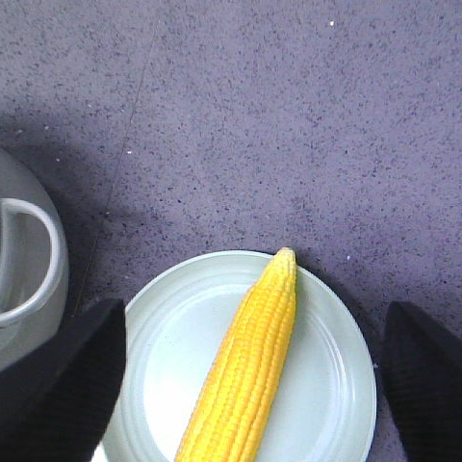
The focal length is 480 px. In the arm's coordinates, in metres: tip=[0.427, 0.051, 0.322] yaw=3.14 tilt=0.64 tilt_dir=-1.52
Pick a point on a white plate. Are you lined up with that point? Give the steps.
White plate: at (178, 318)
Where the gripper would land, going straight down: (263, 342)
Gap right in the image ≈ -0.066 m
Gap up in the image ≈ 0.017 m
Image right, in the arm's axes = (cos(yaw), sin(yaw)) = (cos(3.14), sin(3.14)) = (-1.000, 0.002)
Image up, in the arm's axes = (-sin(yaw), cos(yaw)) = (-0.002, -1.000)
Move = gap right * image right + gap up * image up = -0.066 * (-1.000, 0.002) + 0.017 * (-0.002, -1.000) = (0.066, -0.017) m
Target = tip + move = (0.427, 0.051) + (0.066, -0.017) = (0.493, 0.034) m
Length of the move = sqrt(0.066^2 + (-0.017)^2) = 0.068 m
Lined up (within 0.02 m)? 0.068 >= 0.02, so no
